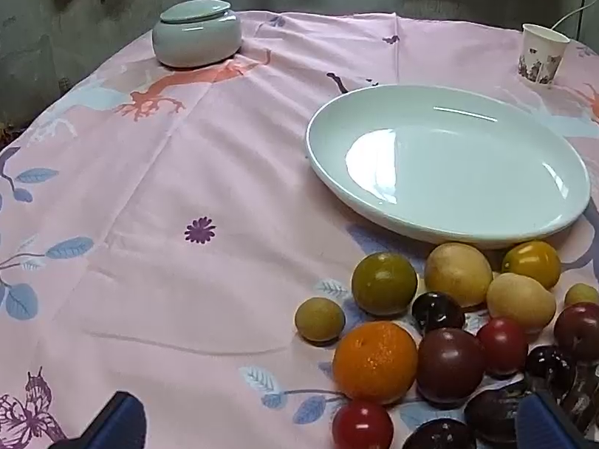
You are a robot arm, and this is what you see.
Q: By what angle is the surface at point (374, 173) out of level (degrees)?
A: ~0 deg
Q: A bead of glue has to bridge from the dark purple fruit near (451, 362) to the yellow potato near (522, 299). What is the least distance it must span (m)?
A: ~0.036m
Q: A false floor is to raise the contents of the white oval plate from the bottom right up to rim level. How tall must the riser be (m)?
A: ~0.029m
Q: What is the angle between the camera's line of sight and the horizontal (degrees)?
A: ~40 deg
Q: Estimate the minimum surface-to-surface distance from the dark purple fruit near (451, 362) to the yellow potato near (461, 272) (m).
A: ~0.040m
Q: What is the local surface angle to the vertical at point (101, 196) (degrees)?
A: ~90 deg
